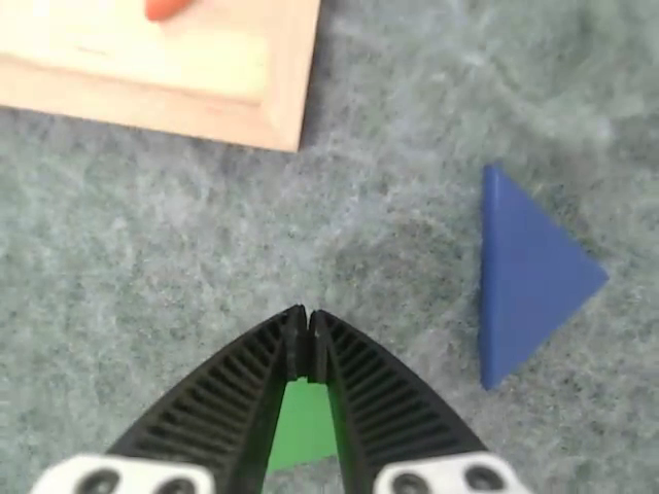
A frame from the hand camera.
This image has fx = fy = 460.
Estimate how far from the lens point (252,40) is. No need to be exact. 118 mm
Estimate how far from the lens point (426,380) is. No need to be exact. 148 mm
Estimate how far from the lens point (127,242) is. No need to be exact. 131 mm
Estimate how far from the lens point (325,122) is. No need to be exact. 126 mm
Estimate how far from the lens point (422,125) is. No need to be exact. 129 mm
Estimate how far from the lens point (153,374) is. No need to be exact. 141 mm
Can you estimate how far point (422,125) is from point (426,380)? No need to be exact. 79 mm
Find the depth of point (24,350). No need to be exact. 137 mm
